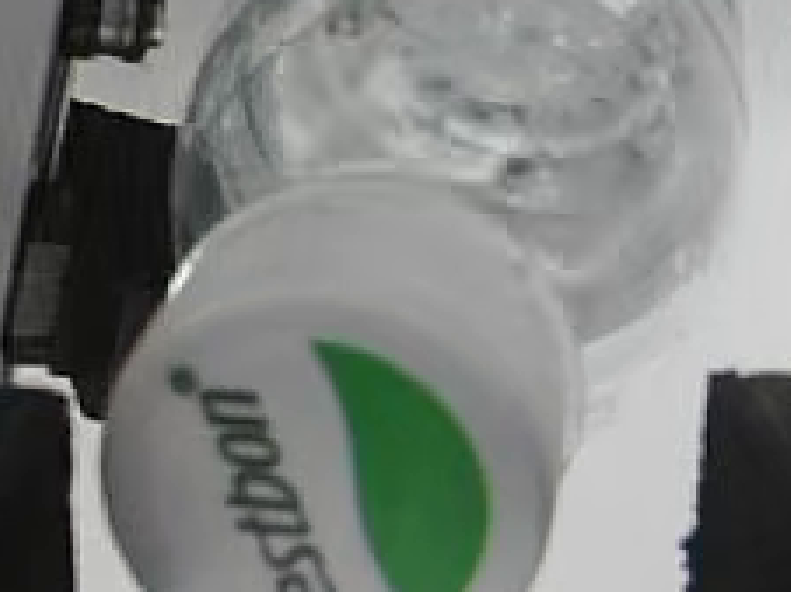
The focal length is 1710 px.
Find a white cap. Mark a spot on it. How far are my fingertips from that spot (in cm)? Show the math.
Where the fingertips would meet: pixel (387, 509), depth ≈ 12.1 cm
White cap: pixel (337, 450), depth ≈ 11.1 cm
Forward = object depth − fingertip depth = 11.1 − 12.1 = -1.0 cm
Right of the fingertips ≈ -0.3 cm
Down from the fingertips ≈ -0.6 cm
Distance = √(forward² + right² + down²) = √((-1.0)² + (-0.3)² + (-0.6)²) = 1.2 cm
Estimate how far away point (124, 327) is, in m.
0.21
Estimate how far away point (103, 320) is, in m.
0.21
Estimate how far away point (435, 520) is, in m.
0.11
